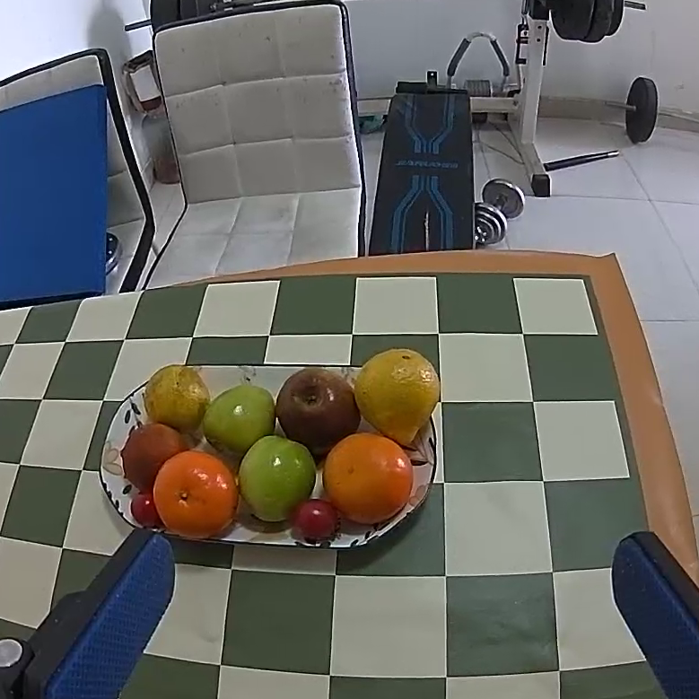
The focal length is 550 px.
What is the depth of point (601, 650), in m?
0.350
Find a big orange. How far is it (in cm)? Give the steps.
Location: (367, 468)
Edges: (336, 445), (400, 510)
Size in pixels = √((400 − 336)² + (510 − 445)²) = 91 px
Physical size ≈ 6.5 cm
Depth = focal length × physical size / size in pixels = 550 × 6.5 / 91 = 39.3 cm
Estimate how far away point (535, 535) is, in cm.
40.7
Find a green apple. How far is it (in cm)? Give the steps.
Location: (277, 468)
Edges: (247, 503), (305, 447)
Size in pixels = √((305 − 247)² + (503 − 447)²) = 81 px
Physical size ≈ 5.9 cm
Depth = focal length × physical size / size in pixels = 550 × 5.9 / 81 = 40.1 cm
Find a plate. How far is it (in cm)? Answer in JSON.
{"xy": [248, 529], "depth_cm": 39.6}
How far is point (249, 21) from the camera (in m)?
0.889
